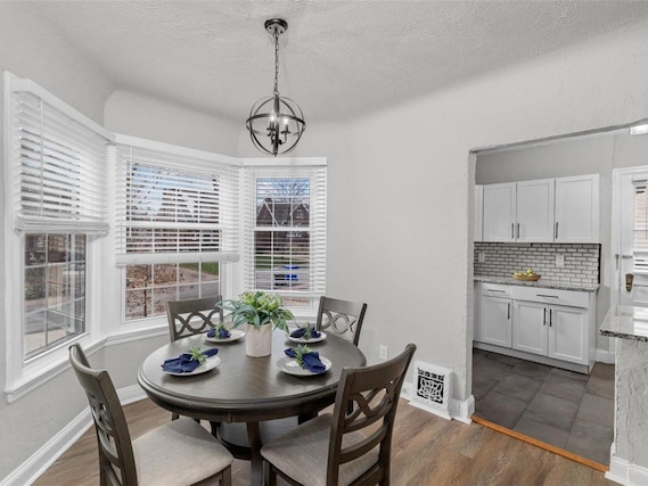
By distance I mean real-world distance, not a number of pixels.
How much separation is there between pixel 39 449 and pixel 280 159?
3042 mm

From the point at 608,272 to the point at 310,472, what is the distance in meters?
4.40

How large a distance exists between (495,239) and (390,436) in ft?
12.6

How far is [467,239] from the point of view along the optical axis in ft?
9.63

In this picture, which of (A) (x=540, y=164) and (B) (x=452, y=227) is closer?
(B) (x=452, y=227)

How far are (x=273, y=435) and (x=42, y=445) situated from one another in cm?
146

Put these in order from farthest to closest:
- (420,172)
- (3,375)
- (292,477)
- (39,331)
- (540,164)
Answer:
(540,164)
(420,172)
(39,331)
(3,375)
(292,477)

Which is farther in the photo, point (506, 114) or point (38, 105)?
point (506, 114)

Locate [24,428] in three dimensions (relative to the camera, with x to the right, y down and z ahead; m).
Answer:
(-1.74, 1.08, 1.96)

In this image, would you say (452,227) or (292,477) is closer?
(292,477)

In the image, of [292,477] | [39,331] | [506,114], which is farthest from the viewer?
[506,114]

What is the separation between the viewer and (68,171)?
2337 millimetres

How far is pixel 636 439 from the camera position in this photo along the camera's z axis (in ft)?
7.10

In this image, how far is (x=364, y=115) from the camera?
3.55 m

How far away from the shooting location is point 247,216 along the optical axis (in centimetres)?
382

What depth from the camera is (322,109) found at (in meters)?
3.42

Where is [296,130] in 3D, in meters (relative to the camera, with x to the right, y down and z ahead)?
(-0.26, -1.08, 3.32)

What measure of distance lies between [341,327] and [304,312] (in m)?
0.53

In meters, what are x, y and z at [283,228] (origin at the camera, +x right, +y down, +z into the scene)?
(-0.46, -0.16, 3.83)

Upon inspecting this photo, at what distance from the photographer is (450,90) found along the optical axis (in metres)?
2.96

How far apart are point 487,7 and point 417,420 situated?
2.90 m

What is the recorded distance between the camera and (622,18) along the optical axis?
2.06 m

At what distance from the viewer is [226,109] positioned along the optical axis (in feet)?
11.1
